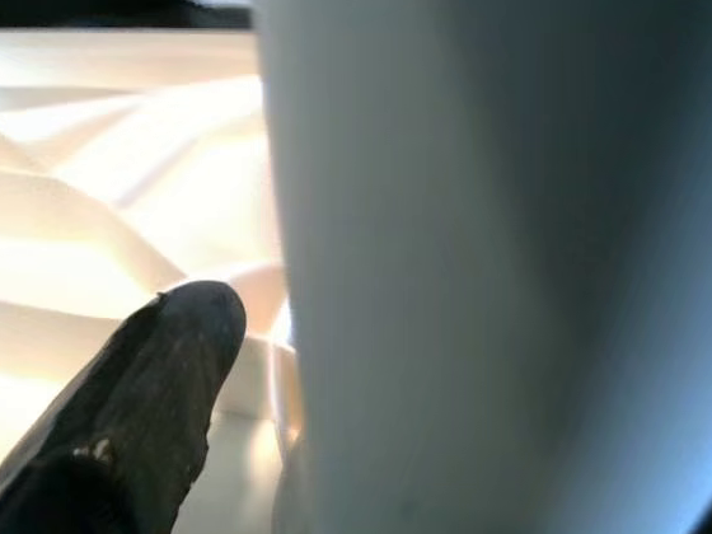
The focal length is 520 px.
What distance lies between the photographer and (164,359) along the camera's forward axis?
0.227ft

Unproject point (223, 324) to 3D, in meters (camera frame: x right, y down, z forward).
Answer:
(-0.019, 0.008, 0.074)

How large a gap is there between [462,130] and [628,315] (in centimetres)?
3.9

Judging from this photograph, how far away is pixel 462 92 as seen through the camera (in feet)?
0.28

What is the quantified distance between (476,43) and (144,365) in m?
0.07

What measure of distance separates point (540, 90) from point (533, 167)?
11mm

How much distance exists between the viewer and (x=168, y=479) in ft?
0.21

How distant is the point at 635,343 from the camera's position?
0.08 meters

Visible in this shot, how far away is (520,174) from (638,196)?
1.6 centimetres

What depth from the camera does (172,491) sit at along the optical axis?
62mm

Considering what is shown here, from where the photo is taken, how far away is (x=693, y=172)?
7.2 centimetres

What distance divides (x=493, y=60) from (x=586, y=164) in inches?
0.91

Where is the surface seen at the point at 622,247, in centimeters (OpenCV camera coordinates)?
(3.8, -0.3, 7.3)

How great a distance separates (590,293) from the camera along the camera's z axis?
0.241ft

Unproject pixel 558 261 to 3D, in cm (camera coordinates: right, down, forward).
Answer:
(2.9, -0.1, 7.3)

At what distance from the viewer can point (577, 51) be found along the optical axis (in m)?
0.07

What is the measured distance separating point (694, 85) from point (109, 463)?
8.9 centimetres

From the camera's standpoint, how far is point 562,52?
74mm
